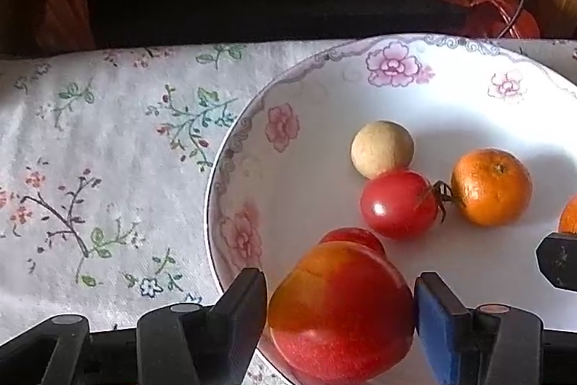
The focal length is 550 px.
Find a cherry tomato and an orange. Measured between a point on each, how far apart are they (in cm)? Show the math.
Cherry tomato: at (398, 204), depth: about 20.6 cm
Orange: at (491, 185), depth: about 20.9 cm
Offset across the image: about 3.8 cm
Depth offset = 20.9 - 20.6 = 0.3 cm
Total distance = sqrt(offset across the image^2 + depth offset^2) = sqrt(3.8^2 + 0.3^2) = 3.8 cm
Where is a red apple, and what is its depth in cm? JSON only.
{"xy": [340, 312], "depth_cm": 12.5}
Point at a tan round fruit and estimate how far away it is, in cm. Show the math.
Position in the image: (383, 149)
Edges: (350, 157), (412, 138)
Size in pixels = sqrt((412 - 350)^2 + (157 - 138)^2) = 65 px
True size: about 2.7 cm
Distance = focal length * true size / size in pixels = 550 * 2.7 / 65 = 22.8 cm
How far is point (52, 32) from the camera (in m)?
0.29
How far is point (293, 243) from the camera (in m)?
0.21
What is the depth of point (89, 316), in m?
0.19
